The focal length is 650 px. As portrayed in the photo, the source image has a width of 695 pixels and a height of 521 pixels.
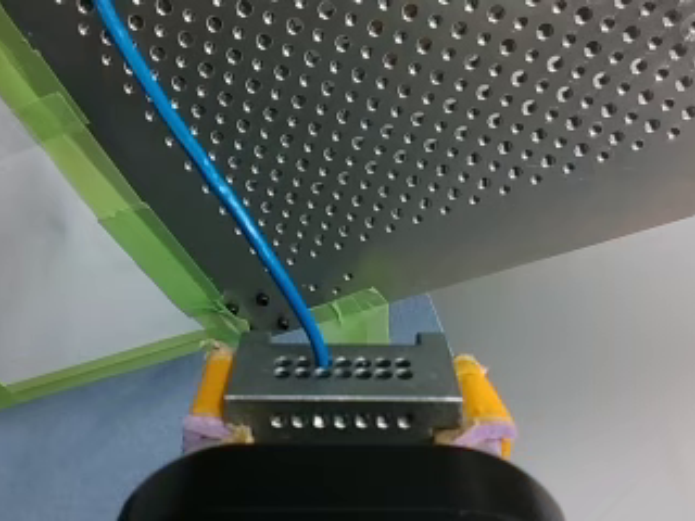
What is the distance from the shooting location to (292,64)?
1.238 feet

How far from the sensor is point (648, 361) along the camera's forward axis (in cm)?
63.9

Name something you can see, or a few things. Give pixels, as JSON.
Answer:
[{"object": "blue cable", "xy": [220, 185]}, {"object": "metal connector", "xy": [342, 374]}]

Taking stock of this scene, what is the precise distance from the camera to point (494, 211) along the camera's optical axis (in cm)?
43.7

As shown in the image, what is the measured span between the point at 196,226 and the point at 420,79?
19.1 centimetres

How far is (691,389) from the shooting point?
65.7 centimetres

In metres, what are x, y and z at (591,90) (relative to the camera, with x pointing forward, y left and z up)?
(0.374, -0.137, 0.096)

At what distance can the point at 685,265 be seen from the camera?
562 mm

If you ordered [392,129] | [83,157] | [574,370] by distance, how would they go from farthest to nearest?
[574,370]
[83,157]
[392,129]

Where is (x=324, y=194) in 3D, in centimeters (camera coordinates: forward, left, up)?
(43.8, 1.5, 4.4)

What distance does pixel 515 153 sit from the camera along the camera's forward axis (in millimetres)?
405

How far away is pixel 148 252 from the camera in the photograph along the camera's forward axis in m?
0.49

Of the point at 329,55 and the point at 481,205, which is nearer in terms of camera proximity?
the point at 329,55

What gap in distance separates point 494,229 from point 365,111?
123 millimetres

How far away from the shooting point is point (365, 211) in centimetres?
44.5

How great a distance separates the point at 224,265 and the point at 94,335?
16.1 centimetres

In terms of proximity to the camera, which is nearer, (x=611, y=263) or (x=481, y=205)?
(x=481, y=205)

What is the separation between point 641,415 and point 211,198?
0.51m
